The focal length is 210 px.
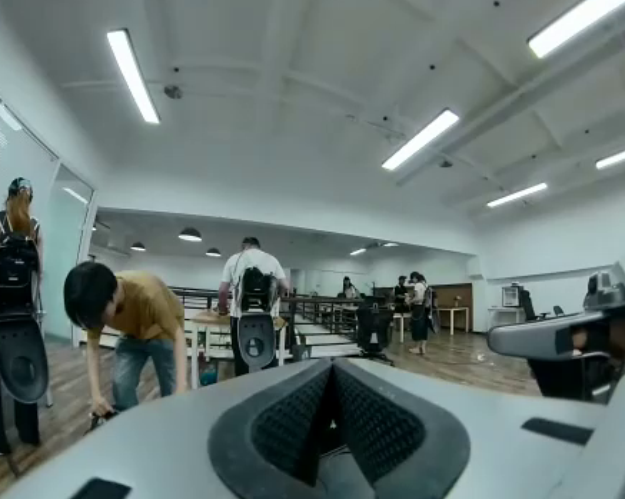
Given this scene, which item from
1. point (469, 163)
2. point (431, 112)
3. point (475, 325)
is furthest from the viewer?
point (475, 325)

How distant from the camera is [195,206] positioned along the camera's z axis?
3.18 m

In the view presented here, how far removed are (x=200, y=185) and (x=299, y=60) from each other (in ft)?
7.65

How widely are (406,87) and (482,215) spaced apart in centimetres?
433.1

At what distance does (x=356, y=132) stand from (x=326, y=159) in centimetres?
86.5

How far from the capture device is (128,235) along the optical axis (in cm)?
487.7

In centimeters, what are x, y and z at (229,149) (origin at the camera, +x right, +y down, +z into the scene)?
(-145.5, -174.5, 348.2)

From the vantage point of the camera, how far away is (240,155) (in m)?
3.53

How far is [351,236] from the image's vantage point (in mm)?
3929

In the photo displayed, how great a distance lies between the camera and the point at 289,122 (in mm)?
3225

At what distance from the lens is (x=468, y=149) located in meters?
3.04

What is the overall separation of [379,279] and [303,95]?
15.447 ft

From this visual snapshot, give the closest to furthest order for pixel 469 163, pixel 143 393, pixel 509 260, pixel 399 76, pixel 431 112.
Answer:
pixel 143 393, pixel 399 76, pixel 431 112, pixel 469 163, pixel 509 260

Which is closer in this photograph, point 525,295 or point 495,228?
point 525,295

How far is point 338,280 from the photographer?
545.2 cm

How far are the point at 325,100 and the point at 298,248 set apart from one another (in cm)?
354.3

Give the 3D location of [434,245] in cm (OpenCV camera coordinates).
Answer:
(275.1, -11.0, 446.4)

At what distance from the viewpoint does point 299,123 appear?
10.658 ft

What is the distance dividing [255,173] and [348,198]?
174.6 cm

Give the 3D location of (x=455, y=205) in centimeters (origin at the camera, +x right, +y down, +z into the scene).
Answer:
(343.6, -109.9, 454.5)

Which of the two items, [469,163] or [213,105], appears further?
[469,163]

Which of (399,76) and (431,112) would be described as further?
(431,112)

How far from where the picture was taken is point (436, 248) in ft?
14.71
